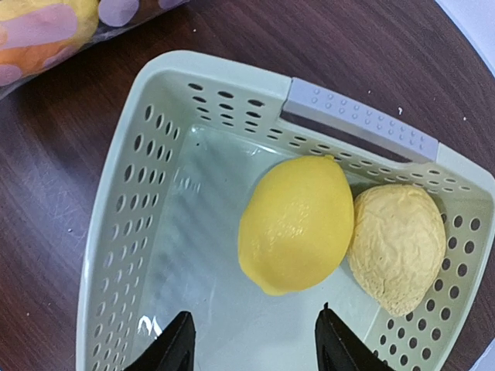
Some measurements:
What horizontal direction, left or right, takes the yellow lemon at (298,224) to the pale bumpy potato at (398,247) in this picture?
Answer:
right
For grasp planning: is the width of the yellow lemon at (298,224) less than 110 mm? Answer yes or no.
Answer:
yes
